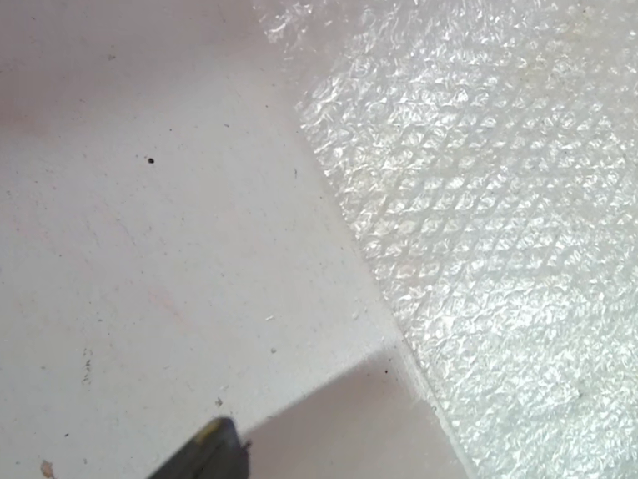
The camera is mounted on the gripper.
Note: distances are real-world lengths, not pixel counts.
How far from the spot at (299, 129) is the spot at (71, 449)?

I get 0.133 m.

What's the distance between the spot at (12, 268) and the spot at (613, 124)?

Around 0.254 m.

What distance is the spot at (384, 213) from the camera at?

Its depth is about 0.249 m.

